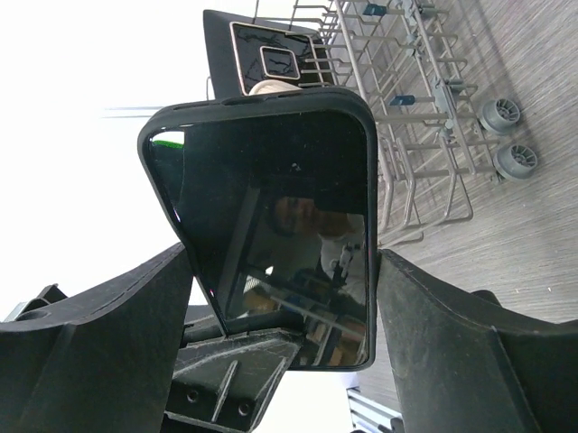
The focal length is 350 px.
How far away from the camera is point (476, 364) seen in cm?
7.1

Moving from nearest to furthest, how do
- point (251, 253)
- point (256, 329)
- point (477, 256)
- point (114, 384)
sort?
point (114, 384), point (251, 253), point (256, 329), point (477, 256)

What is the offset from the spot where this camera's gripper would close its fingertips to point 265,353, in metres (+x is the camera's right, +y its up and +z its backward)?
(-0.009, -0.048, -0.020)

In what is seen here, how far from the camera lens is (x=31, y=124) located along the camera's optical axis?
2.543 ft

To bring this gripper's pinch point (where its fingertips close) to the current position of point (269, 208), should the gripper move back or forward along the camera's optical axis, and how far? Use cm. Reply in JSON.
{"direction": "back", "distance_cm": 2.1}

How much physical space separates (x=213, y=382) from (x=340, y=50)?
57.9 cm

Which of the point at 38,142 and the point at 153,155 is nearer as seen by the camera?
the point at 153,155

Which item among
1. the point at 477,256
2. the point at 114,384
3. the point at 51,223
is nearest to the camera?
the point at 114,384

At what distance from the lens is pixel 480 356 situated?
0.069 m

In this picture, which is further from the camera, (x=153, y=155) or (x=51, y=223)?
(x=51, y=223)

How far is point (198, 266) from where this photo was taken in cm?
14.7

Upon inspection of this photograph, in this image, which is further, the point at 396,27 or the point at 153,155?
the point at 396,27

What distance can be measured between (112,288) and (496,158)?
32.3 cm

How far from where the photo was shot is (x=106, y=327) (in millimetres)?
81

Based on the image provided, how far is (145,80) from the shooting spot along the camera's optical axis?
809mm

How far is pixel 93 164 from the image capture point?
2.583ft

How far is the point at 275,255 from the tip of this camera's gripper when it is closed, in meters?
0.009

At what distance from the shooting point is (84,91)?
0.802 m

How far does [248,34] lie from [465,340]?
0.572m

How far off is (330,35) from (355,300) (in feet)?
1.902

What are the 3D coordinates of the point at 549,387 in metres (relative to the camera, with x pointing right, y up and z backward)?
(0.041, -0.027, -0.055)

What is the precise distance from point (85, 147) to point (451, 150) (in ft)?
2.512

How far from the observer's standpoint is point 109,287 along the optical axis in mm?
97

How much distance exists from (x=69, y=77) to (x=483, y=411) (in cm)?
95.2

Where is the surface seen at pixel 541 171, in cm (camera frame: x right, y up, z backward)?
(22.1, 3.9, -30.8)

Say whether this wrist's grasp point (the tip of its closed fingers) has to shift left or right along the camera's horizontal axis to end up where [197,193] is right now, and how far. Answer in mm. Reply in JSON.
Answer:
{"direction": "left", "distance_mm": 30}

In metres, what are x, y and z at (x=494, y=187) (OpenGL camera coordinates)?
(0.208, 0.030, -0.358)
